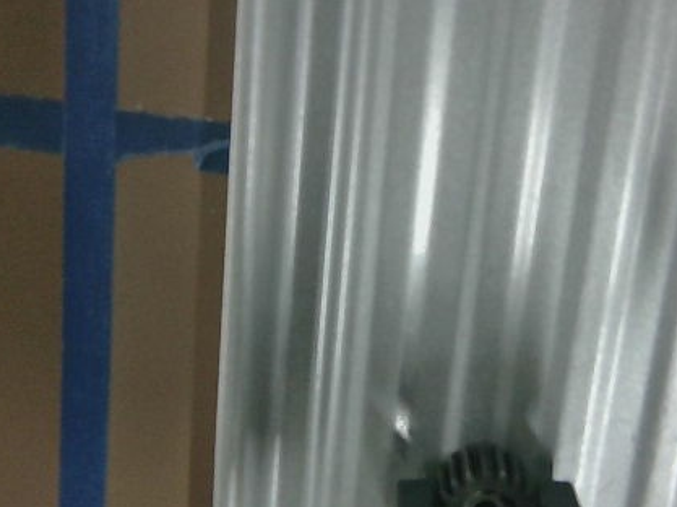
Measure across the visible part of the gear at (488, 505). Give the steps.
Real span ≈ 1.9 cm
Opposite edges: (437, 505), (536, 505)
Span in the image = 536 − 437 = 99 px
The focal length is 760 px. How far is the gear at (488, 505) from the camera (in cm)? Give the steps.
Depth = focal length × real span ÷ span in the image = 760 × 1.9 ÷ 99 = 14.6 cm
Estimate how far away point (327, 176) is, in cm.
14.3
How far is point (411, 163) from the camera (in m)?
0.143
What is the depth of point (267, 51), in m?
0.135
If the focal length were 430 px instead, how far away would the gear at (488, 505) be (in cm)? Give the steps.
Depth = focal length × real span ÷ span in the image = 430 × 1.9 ÷ 99 = 8.3 cm
